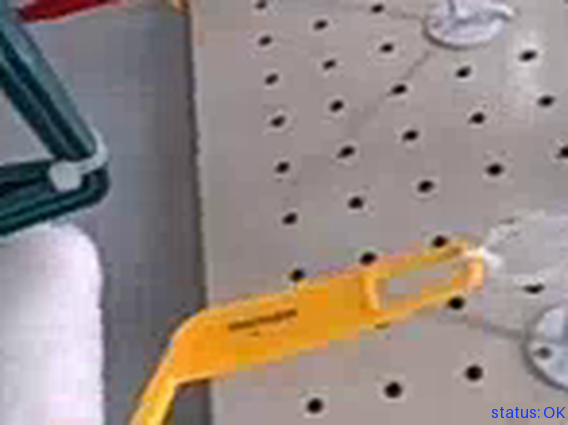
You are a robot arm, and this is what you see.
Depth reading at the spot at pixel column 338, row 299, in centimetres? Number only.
24.1
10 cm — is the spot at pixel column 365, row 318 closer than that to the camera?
No
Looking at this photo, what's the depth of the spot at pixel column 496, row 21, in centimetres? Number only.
39.2
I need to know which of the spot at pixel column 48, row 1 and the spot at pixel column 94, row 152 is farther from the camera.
spot at pixel column 48, row 1
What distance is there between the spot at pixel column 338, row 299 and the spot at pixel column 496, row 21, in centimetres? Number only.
20.6
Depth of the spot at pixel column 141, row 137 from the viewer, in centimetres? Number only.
45.8
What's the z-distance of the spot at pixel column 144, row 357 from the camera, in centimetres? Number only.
37.2
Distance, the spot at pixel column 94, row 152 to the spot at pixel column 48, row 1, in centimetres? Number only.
15.1
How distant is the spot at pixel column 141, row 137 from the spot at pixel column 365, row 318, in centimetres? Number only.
25.4
